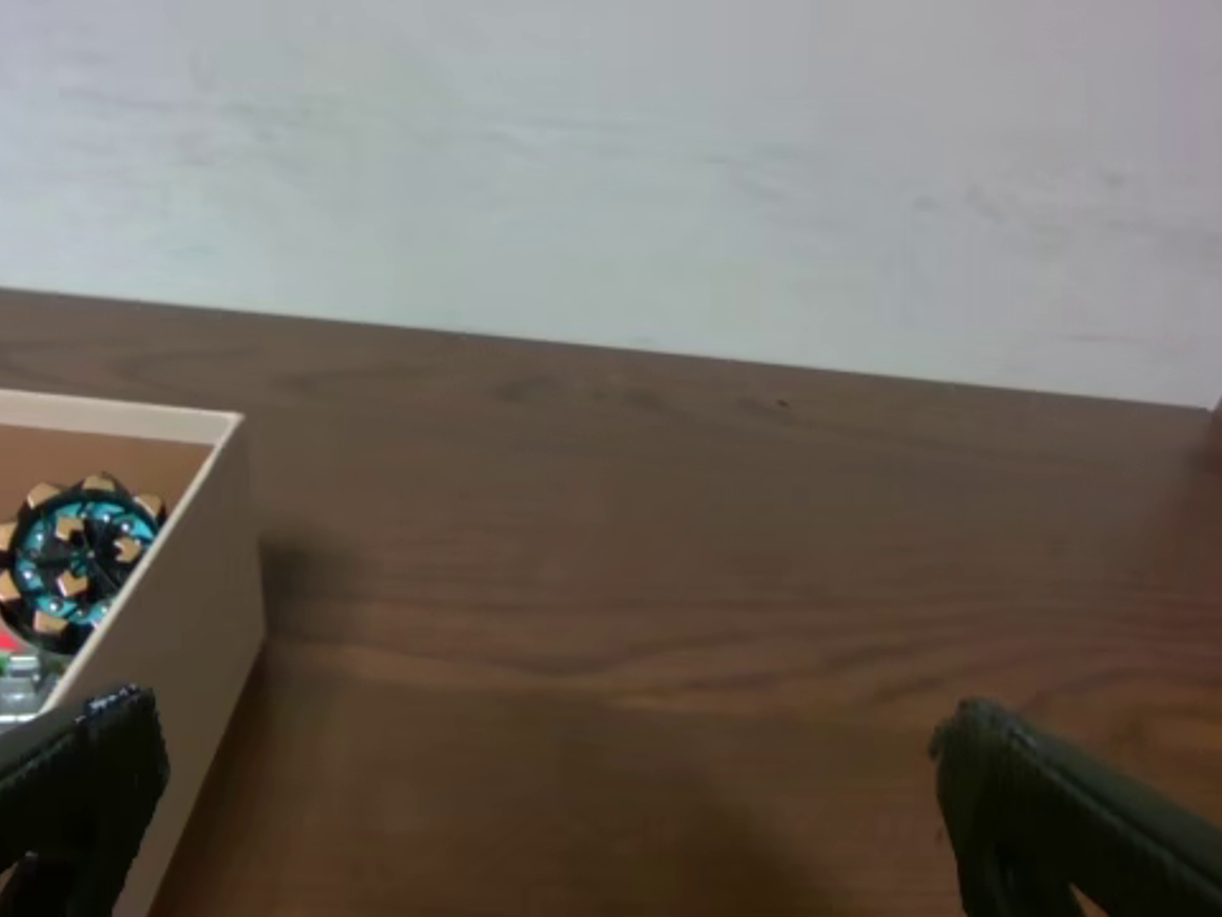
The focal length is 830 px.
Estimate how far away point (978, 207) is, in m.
0.56
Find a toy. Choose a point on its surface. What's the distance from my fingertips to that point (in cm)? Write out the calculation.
Where the fingertips would meet: at (538, 759), depth ≈ 9.5 cm
Toy: at (70, 548), depth ≈ 22.3 cm
Forward = object depth − fingertip depth = 22.3 − 9.5 = 12.8 cm
Right of the fingertips ≈ -12.7 cm
Down from the fingertips ≈ -0.9 cm
Total distance = √(forward² + right² + down²) = √(12.8² + (-12.7)² + (-0.9)²) = 18.1 cm
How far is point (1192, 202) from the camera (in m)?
0.55
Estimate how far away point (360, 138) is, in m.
0.54
